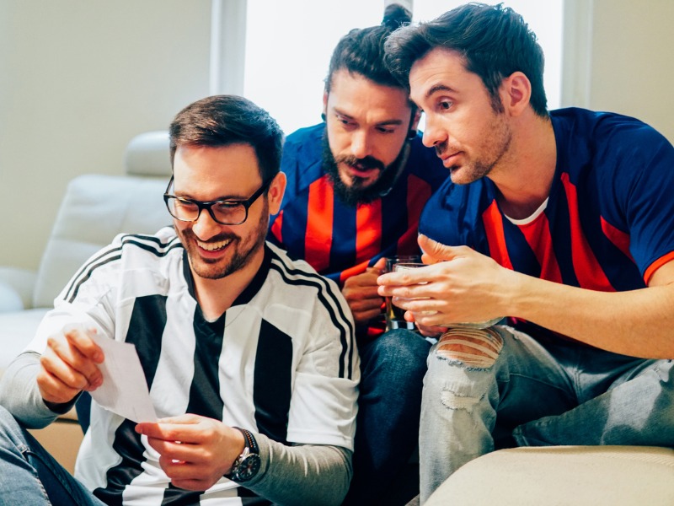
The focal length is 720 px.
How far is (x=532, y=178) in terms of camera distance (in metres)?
1.61

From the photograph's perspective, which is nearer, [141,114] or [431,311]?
[431,311]

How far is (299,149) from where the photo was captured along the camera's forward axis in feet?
6.59

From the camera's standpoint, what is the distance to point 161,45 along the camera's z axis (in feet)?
9.95

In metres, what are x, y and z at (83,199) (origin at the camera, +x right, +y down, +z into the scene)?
(-0.95, -0.20, 2.71)

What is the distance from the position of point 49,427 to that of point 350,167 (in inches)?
41.1

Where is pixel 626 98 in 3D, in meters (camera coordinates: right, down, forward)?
(1.06, -0.56, 2.63)

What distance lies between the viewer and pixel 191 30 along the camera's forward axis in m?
3.02

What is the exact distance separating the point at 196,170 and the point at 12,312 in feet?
4.79

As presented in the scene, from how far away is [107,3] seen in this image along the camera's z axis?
3.06 metres

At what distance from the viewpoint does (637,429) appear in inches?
52.6

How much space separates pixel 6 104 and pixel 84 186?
2.51ft

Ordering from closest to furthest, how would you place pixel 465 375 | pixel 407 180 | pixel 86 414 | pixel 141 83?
1. pixel 465 375
2. pixel 86 414
3. pixel 407 180
4. pixel 141 83

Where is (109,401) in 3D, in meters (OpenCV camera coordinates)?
(-0.38, 0.25, 1.20)

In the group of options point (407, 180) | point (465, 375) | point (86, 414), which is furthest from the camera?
point (407, 180)

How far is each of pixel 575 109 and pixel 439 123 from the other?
1.10ft

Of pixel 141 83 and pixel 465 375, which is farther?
pixel 141 83

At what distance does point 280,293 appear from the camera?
150 centimetres

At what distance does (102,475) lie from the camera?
1.38 m

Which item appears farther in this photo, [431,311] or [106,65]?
[106,65]

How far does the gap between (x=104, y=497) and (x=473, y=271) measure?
2.67 feet

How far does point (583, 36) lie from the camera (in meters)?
2.76

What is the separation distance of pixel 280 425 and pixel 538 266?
0.67m
